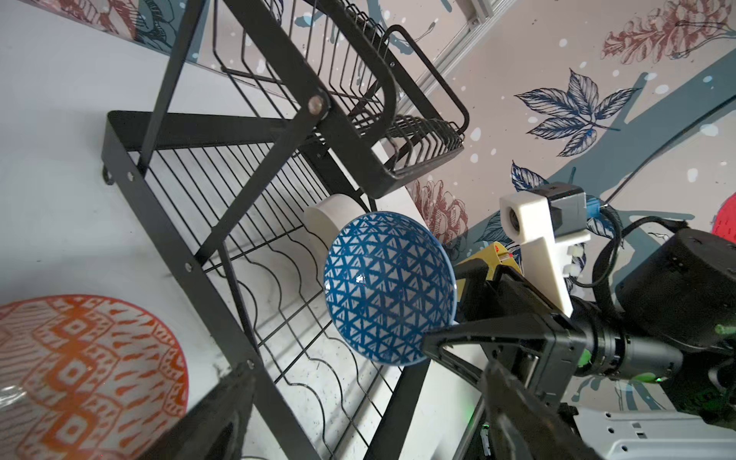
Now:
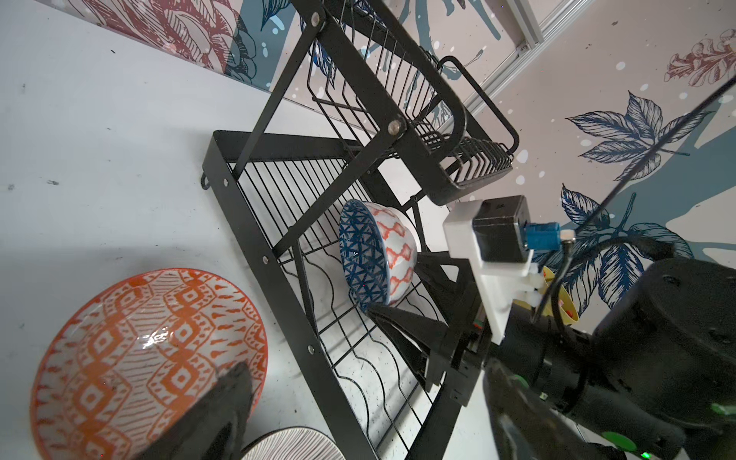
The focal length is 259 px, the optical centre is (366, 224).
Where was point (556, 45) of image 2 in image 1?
[505, 19]
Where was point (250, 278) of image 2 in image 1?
[173, 288]
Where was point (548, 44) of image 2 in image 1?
[497, 18]
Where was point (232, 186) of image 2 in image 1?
[138, 181]
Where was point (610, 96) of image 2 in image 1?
[554, 73]
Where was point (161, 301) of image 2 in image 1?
[28, 340]
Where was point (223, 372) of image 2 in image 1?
[134, 410]
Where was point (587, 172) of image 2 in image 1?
[534, 148]
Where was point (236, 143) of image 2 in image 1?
[139, 127]
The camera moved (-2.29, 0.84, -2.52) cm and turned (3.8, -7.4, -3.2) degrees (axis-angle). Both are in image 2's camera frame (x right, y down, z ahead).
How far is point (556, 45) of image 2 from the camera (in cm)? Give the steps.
In image 1: (505, 19)
Lens distortion: small, but non-square pixels can throw off triangulation
Depth ≈ 66.7 cm
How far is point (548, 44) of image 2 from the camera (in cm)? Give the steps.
In image 1: (497, 18)
Lens distortion: small, but non-square pixels can throw off triangulation
Depth ≈ 67.6 cm
